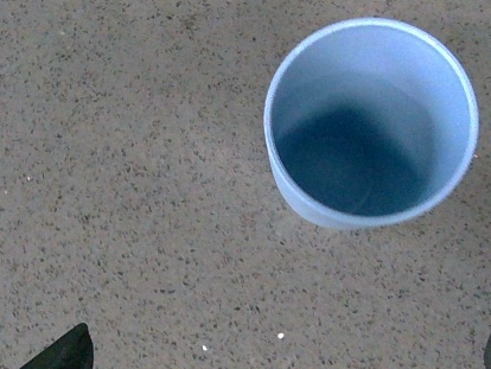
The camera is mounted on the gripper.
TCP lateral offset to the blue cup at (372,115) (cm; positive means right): 5.9
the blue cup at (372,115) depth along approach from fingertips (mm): 164
